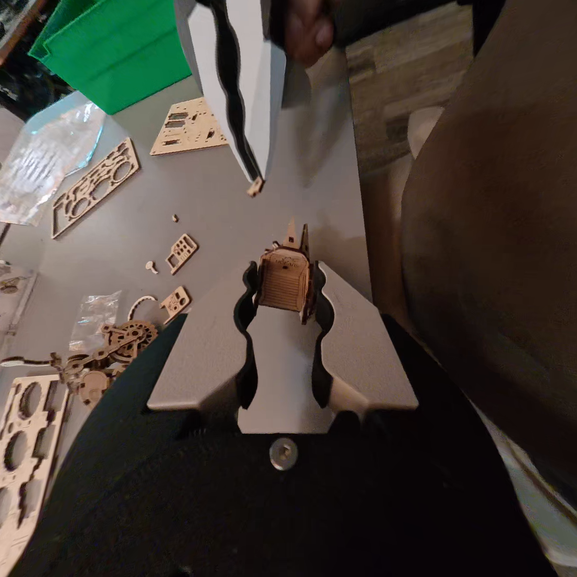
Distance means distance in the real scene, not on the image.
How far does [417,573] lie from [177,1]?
270mm

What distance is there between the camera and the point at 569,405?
0.354ft

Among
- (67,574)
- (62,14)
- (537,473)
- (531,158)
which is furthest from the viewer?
(62,14)

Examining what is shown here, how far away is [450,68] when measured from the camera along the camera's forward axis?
3.587 feet

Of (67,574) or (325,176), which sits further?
(325,176)

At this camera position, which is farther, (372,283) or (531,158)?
(372,283)

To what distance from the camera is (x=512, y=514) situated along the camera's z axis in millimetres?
45

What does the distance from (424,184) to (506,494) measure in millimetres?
172

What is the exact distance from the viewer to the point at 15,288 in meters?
0.313

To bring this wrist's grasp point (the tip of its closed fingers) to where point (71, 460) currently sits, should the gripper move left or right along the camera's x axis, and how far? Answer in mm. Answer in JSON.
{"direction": "left", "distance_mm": 47}

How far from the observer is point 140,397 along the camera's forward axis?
0.212 feet

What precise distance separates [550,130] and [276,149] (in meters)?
0.202

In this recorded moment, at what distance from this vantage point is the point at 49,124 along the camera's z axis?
52.5cm

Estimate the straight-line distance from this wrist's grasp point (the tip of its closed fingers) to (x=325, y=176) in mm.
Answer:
109

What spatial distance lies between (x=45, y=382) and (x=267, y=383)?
241 mm

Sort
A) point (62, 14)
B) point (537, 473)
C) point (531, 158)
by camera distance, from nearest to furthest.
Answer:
point (531, 158) < point (537, 473) < point (62, 14)

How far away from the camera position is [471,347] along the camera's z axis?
14.3 centimetres

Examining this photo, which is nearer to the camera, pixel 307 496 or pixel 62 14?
pixel 307 496

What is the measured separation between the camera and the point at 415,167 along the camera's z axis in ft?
0.604

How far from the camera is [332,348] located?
79 millimetres

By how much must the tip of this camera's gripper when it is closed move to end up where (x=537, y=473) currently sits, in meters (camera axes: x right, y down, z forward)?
(0.173, 0.143, 0.015)

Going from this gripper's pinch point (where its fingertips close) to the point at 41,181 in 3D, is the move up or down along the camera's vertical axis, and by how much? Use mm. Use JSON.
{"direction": "up", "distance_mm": 177}

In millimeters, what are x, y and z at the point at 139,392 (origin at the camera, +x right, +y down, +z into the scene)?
(-40, 28, 66)

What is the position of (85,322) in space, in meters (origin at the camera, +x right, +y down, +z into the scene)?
(-0.208, 0.035, 0.248)

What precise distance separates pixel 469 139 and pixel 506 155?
3.0 centimetres

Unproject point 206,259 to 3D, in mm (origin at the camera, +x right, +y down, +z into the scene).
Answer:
(-79, -28, 231)

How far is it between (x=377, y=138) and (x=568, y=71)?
119.7 centimetres
